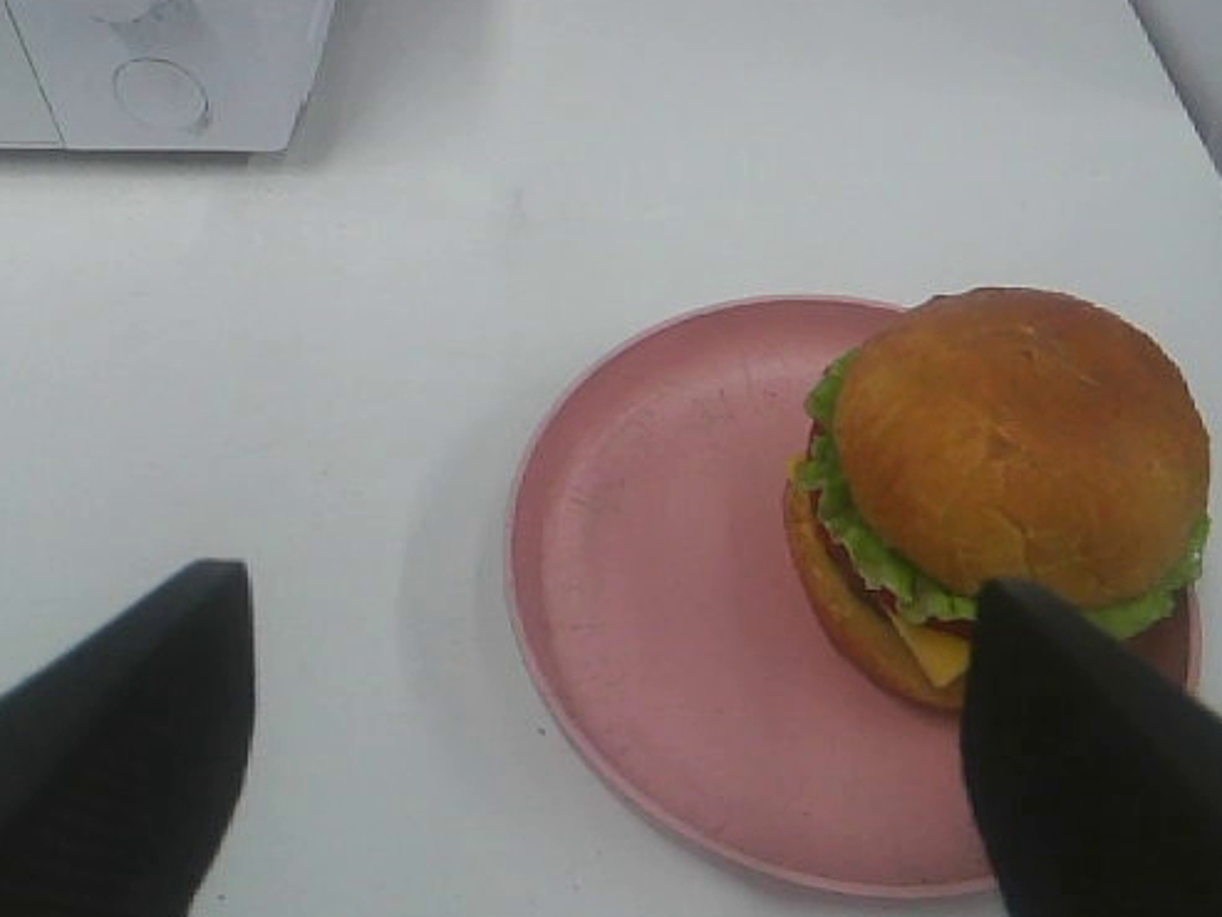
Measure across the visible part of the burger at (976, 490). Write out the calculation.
Physical size ≈ 12.2 cm
Edge pixels: (794, 564), (1194, 402)
Apparent size = √((1194 − 794)² + (564 − 402)²) = 432 px
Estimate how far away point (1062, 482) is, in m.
0.29
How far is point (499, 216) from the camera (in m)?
0.51
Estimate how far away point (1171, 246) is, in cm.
50.1
